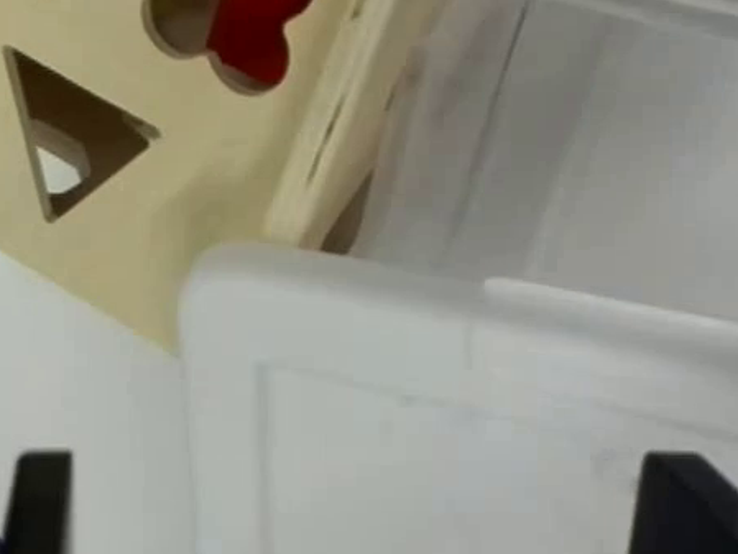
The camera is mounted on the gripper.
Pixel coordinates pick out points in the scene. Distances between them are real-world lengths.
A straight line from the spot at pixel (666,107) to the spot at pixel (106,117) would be 16.6 cm long.
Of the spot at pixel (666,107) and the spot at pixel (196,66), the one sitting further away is the spot at pixel (666,107).
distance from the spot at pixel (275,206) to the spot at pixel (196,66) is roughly 3.8 cm
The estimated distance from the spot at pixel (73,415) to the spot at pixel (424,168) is 20.7 cm.
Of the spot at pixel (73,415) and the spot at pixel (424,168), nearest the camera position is the spot at pixel (424,168).
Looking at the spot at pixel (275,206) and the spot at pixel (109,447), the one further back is the spot at pixel (109,447).
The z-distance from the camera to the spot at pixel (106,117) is 31.0 cm.
